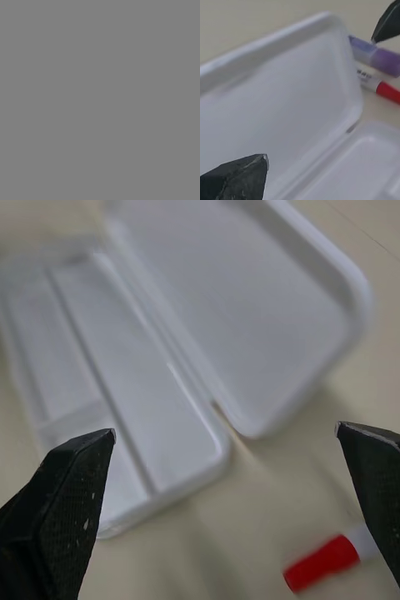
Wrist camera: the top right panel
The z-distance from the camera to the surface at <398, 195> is 23.7 centimeters.
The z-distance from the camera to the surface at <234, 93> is 20.3 centimeters.
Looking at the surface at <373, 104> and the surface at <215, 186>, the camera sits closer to the surface at <215, 186>.
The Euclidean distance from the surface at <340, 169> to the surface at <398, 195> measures 4.9 centimeters.
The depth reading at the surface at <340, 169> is 25.6 centimeters.
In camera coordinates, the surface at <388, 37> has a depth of 26.5 centimeters.
